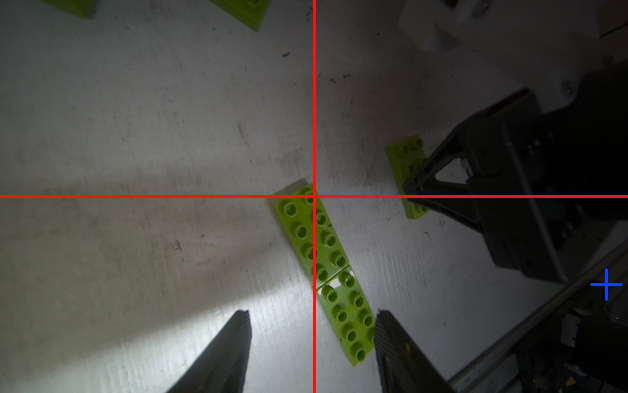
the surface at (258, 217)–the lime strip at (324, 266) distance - 5.5 cm
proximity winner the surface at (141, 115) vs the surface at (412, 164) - the surface at (141, 115)
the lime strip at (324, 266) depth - 15.5 cm
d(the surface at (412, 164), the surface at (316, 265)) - 11.2 cm
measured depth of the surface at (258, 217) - 15.0 cm
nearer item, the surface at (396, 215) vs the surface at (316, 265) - the surface at (316, 265)
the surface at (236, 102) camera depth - 14.7 cm
